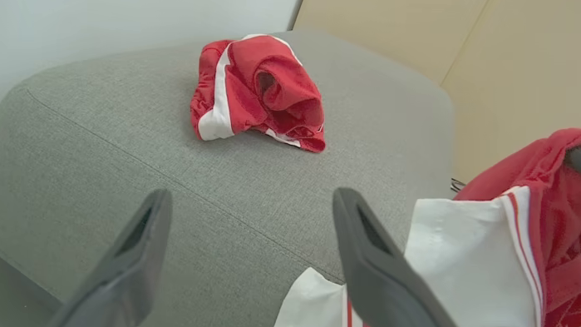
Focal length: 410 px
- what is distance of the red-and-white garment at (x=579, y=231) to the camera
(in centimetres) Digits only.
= 26.3
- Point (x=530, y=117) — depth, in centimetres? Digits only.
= 132.2
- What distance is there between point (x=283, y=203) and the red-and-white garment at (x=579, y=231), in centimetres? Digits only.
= 25.2
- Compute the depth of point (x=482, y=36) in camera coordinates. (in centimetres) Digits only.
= 128.2
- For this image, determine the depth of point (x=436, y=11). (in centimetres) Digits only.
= 129.0
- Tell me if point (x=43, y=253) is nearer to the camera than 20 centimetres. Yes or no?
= No
